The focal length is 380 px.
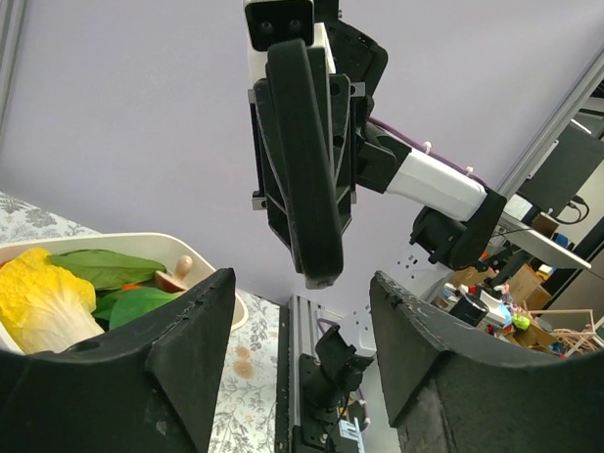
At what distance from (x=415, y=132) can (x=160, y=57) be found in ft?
1.76

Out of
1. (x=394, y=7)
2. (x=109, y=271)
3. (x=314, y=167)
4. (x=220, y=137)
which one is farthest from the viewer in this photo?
(x=220, y=137)

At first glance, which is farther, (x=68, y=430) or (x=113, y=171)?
(x=113, y=171)

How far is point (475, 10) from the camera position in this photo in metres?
0.71

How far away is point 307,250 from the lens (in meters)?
0.11

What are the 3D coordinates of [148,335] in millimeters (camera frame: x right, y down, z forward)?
(-33, 24, 82)

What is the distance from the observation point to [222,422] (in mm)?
558

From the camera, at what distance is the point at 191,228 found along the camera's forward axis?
2.901ft

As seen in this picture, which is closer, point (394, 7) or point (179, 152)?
point (394, 7)

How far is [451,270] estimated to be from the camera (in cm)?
56.6

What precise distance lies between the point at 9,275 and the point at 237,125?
0.48 m

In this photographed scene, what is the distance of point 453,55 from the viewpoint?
744mm

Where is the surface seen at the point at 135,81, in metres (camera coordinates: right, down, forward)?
(-0.331, -0.288, 0.759)

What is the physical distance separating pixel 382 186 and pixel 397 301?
30.5 centimetres

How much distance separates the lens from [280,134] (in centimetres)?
11.1

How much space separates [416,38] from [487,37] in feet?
0.46

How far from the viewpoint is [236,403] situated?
59.7 cm

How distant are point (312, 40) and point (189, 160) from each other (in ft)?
2.06

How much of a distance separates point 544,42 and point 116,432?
0.94 metres

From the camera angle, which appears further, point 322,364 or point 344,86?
point 322,364

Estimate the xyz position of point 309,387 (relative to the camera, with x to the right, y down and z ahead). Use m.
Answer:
(0.014, 0.284, 0.666)

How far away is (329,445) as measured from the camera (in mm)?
599

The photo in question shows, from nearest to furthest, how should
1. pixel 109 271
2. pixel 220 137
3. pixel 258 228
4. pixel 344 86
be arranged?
pixel 344 86, pixel 109 271, pixel 220 137, pixel 258 228
